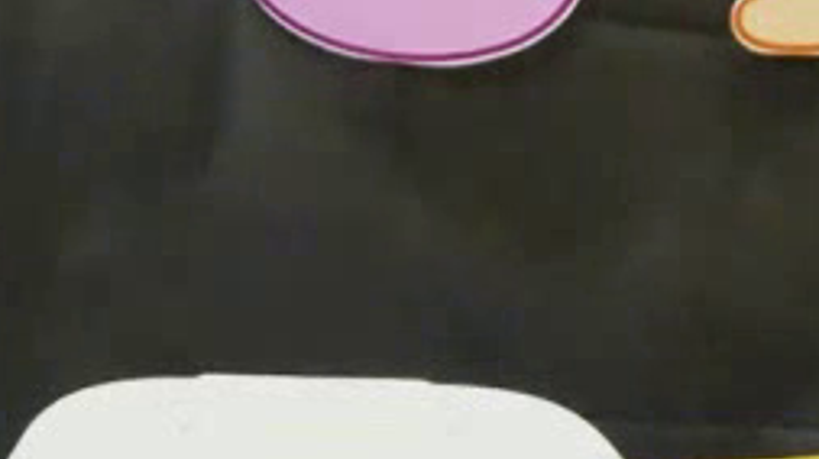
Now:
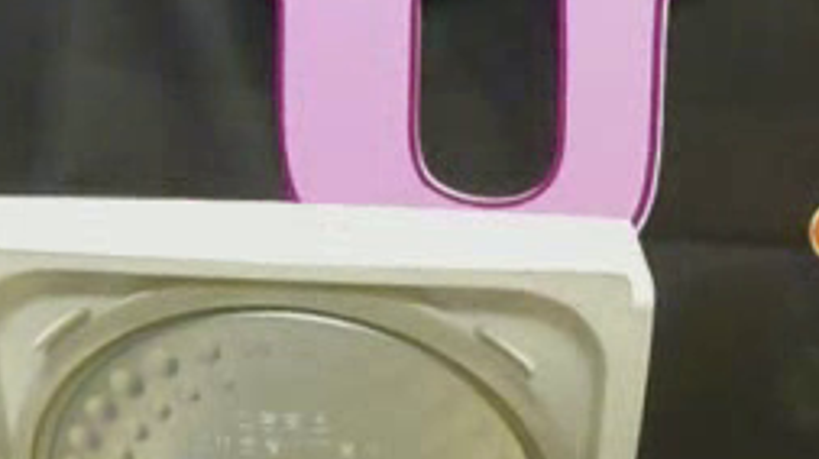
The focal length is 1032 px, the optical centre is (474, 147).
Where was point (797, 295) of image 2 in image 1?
[716, 81]
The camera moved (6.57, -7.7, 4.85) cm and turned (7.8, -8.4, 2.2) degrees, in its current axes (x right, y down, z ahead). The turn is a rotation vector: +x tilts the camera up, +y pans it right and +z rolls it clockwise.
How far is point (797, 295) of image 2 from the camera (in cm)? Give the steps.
Same point in image 1: (716, 81)
Lens distortion: too large to triangulate
Depth by eye: about 68.1 cm
